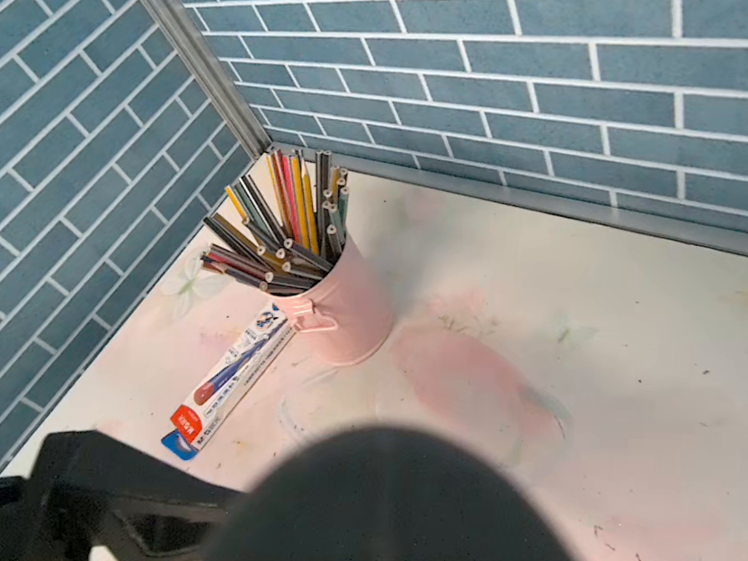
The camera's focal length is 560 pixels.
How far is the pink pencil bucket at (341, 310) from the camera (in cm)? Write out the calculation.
True span ≈ 8.3 cm
Endpoints: (308, 338), (378, 282)
Span in the image = √((378 − 308)² + (338 − 282)²) = 90 px
Depth = focal length × true span / span in the image = 560 × 8.3 / 90 = 51.6 cm
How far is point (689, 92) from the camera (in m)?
0.44
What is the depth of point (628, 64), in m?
0.45
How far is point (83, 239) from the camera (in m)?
0.75
